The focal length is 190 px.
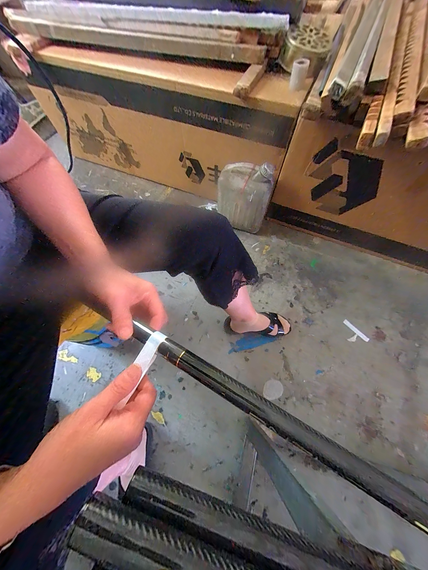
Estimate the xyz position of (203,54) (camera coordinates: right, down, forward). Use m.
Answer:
(-0.035, -0.761, 0.624)

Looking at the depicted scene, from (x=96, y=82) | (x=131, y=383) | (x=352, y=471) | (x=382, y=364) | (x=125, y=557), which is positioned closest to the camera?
(x=125, y=557)

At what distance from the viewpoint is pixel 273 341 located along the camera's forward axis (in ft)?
2.28

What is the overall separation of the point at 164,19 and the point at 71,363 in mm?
1169

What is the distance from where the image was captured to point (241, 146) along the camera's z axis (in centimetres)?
68.7

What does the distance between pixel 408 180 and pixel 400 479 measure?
0.86 m

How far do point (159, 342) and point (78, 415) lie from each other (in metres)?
0.09

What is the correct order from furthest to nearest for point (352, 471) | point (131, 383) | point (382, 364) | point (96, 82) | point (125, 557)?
point (96, 82) > point (382, 364) > point (131, 383) > point (352, 471) > point (125, 557)

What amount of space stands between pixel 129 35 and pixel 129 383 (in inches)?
41.87

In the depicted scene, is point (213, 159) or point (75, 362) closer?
point (75, 362)

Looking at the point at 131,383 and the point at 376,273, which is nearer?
the point at 131,383

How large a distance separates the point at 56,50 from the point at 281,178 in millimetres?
976

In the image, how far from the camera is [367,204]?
26.78 inches

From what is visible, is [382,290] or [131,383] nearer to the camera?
[131,383]

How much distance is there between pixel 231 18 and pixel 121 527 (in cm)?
101.8

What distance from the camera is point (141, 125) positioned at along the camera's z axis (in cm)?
78.4

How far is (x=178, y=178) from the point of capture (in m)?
0.93

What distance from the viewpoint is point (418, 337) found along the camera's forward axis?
0.67m

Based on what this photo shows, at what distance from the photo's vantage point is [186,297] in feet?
2.48

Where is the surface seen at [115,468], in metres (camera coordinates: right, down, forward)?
(-0.214, 0.398, 0.408)

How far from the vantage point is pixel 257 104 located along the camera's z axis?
581mm

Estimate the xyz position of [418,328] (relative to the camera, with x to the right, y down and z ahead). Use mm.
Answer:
(738, 159, 681)

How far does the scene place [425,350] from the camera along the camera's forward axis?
656 millimetres
